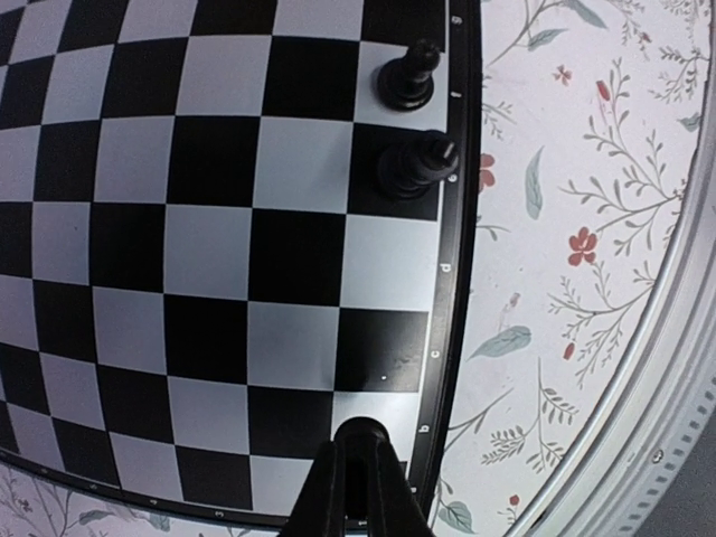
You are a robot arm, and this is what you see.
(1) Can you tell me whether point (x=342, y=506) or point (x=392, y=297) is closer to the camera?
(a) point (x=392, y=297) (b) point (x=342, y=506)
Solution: b
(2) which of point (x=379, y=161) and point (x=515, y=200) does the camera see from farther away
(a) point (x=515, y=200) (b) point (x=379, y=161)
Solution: a
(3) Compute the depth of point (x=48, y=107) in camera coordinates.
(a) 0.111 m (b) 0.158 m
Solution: a
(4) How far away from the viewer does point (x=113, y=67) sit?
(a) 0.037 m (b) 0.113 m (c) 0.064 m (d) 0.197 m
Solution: b
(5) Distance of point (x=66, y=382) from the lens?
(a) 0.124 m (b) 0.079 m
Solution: a
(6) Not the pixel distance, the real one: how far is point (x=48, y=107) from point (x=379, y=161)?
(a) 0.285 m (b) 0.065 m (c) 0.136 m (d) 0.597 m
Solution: c
